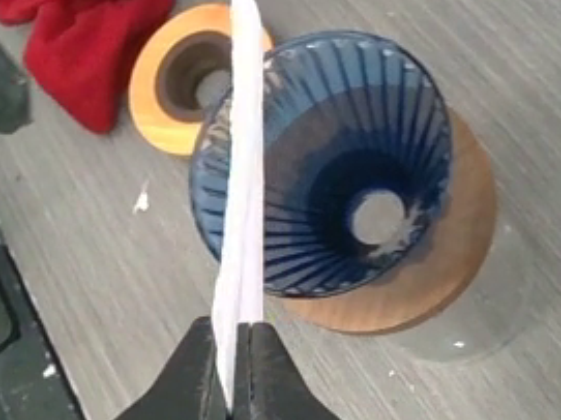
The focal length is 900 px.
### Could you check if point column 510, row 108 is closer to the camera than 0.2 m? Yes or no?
No

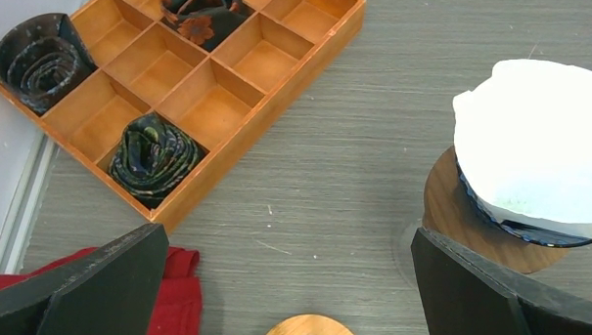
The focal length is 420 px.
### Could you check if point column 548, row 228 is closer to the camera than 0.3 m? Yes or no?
Yes

